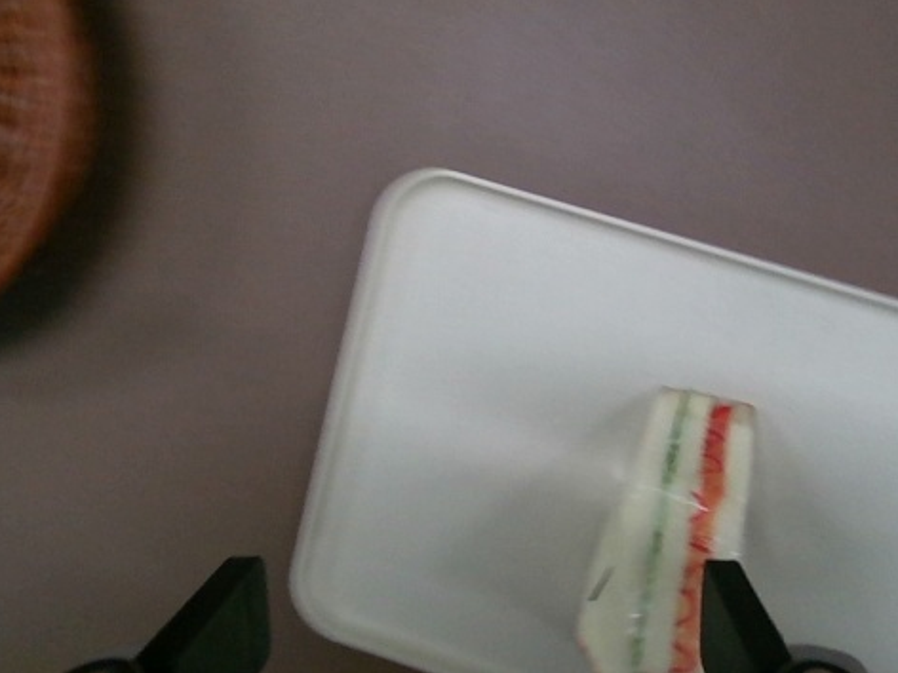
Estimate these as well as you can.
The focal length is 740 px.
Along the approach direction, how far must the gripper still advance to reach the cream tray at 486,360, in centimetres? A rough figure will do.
Approx. 22 cm
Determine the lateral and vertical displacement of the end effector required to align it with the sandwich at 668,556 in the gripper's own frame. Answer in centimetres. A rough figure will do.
7 cm right, 7 cm down
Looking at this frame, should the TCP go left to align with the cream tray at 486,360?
Yes
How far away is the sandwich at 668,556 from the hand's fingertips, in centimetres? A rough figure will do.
Approx. 18 cm
